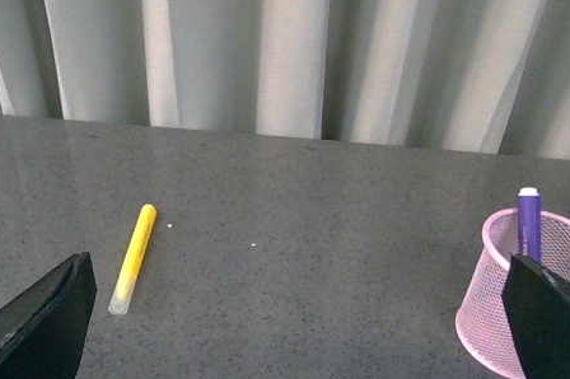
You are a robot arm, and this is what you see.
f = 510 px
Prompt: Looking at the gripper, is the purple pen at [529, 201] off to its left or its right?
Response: right

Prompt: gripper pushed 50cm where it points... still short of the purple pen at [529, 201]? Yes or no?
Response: no

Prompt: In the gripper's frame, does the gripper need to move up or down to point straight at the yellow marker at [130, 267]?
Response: down

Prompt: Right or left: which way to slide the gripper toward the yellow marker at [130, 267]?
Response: left

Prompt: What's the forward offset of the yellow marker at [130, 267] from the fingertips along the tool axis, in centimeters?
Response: 25.8

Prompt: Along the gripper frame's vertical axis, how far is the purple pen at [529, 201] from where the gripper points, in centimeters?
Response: 13.3 down

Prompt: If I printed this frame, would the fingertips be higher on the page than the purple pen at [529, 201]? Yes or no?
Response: no

